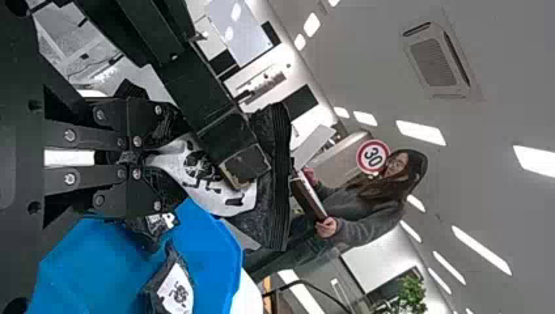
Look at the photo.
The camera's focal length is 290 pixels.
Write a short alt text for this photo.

Robot gripper holding a packet in an office

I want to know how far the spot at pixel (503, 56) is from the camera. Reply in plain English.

Looking through the camera, the spot at pixel (503, 56) is about 2.32 m away.

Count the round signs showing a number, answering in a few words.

One round sign

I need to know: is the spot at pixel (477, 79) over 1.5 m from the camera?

Yes

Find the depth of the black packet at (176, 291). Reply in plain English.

The image puts the black packet at (176, 291) at a depth of 0.39 m.

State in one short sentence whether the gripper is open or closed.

The gripper looks closed on a black and white packet.

